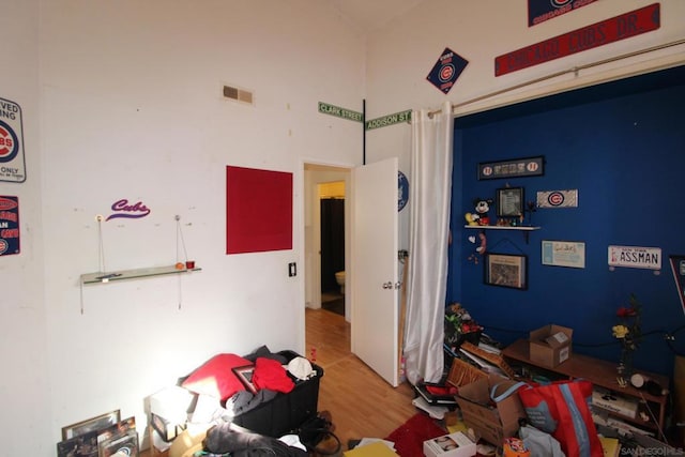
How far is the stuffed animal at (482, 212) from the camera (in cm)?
299.2
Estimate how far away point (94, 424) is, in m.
1.791
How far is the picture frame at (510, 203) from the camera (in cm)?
285.9
